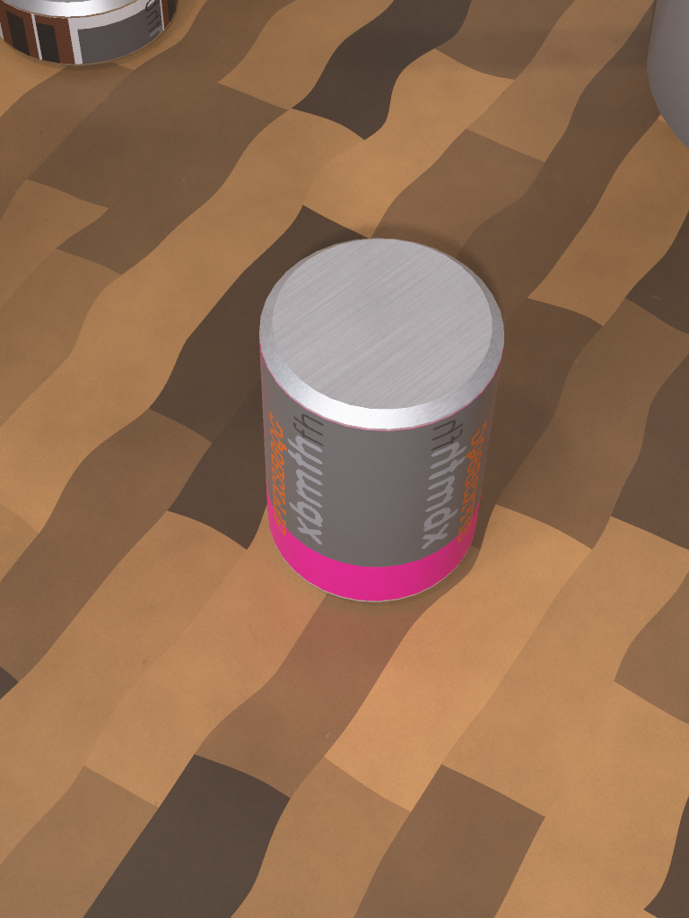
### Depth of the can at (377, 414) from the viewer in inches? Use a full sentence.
Looking through the camera, the can at (377, 414) is about 18.0 inches away.

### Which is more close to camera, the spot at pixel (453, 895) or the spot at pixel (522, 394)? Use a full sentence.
Measured from the camera, the closer of the spot at pixel (453, 895) and the spot at pixel (522, 394) is the spot at pixel (453, 895).

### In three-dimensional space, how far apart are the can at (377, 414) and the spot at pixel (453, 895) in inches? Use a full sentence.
distance from the can at (377, 414) to the spot at pixel (453, 895) is roughly 6.0 inches

